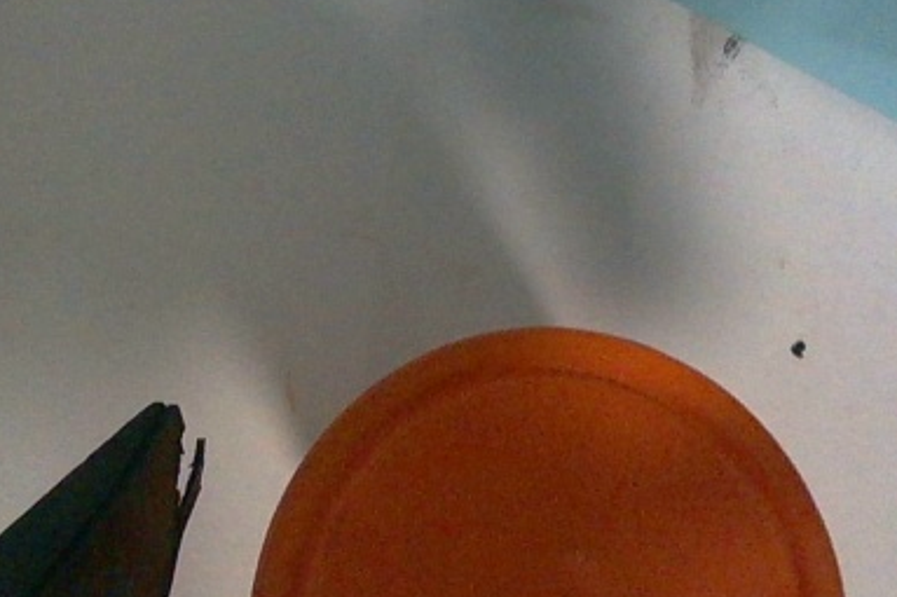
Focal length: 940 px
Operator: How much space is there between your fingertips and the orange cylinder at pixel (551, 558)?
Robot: About 2.7 cm.
